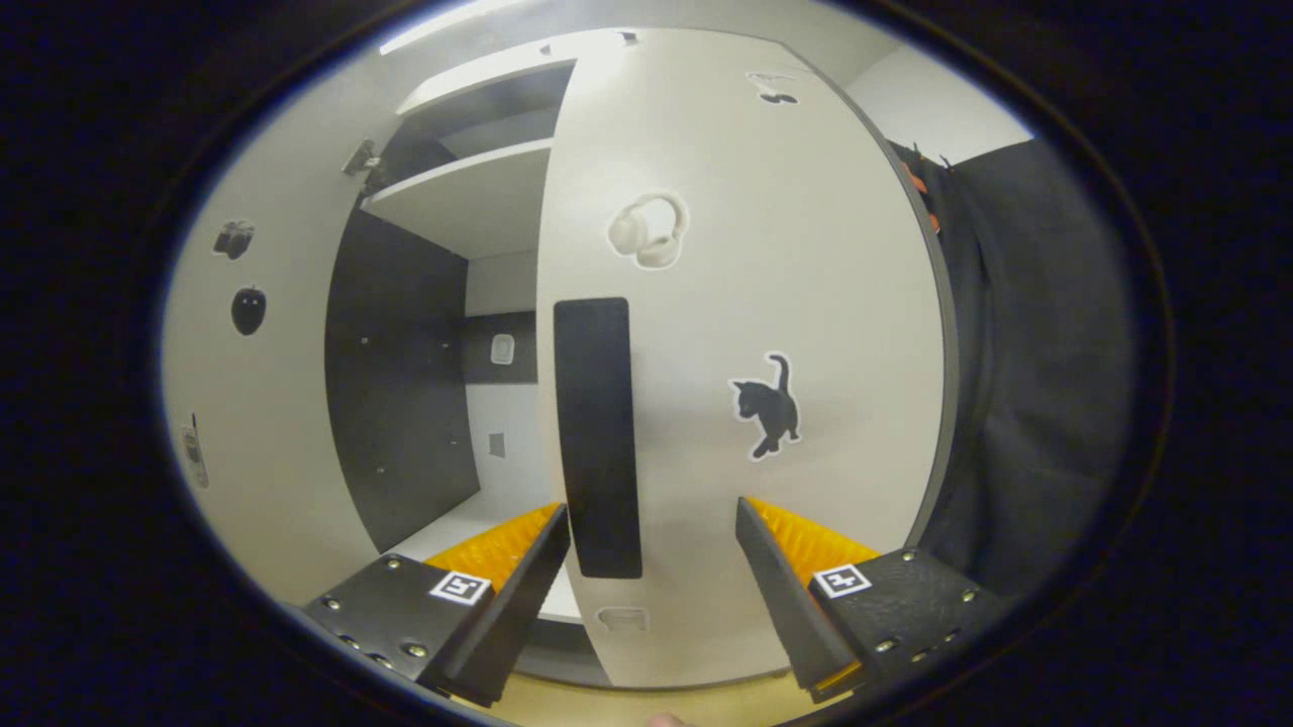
Q: Hey, how wide's the black handle in cm?
A: About 3.2 cm.
Q: What's the depth to the black handle in cm?
A: About 13.1 cm.
Q: Give me the range from the camera to the white shelf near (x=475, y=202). (Unit: cm)
A: About 29.4 cm.
